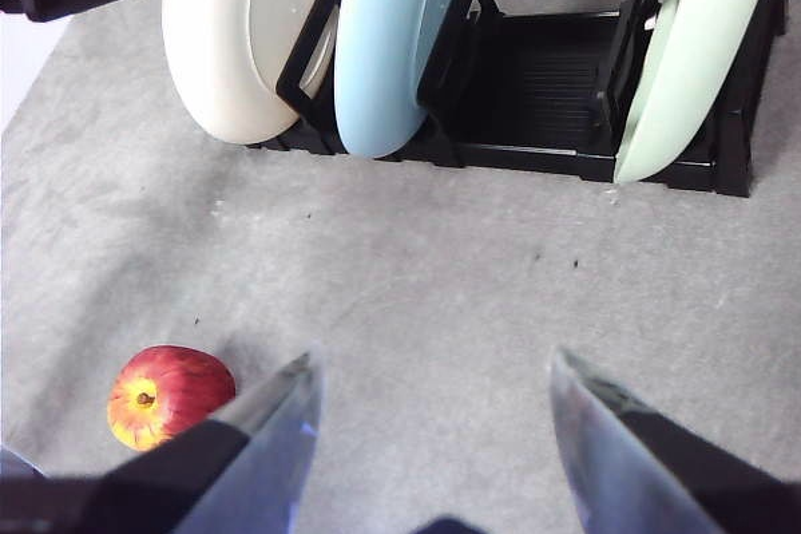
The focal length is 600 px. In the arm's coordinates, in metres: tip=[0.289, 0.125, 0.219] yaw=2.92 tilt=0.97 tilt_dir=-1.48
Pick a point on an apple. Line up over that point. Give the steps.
Apple: pixel (167, 388)
Going straight down, the gripper lands at: (607, 496)
Gap right in the picture ~ -0.252 m
Gap up in the picture ~ 0.068 m
Picture right, in the arm's axes = (cos(yaw), sin(yaw)) = (cos(2.92), sin(2.92)) = (-0.976, 0.220)
Picture up, in the arm's axes = (-sin(yaw), cos(yaw)) = (-0.220, -0.976)
Move = gap right * picture right + gap up * picture up = -0.252 * (-0.976, 0.220) + 0.068 * (-0.220, -0.976) = (0.231, -0.122) m
New position = tip + move = (0.289, 0.125) + (0.231, -0.122) = (0.520, 0.003) m
Length of the move = sqrt(0.231**2 + (-0.122)**2) = 0.261 m
Lined up before moving (within 0.02 m)? 0.261 >= 0.02, so no
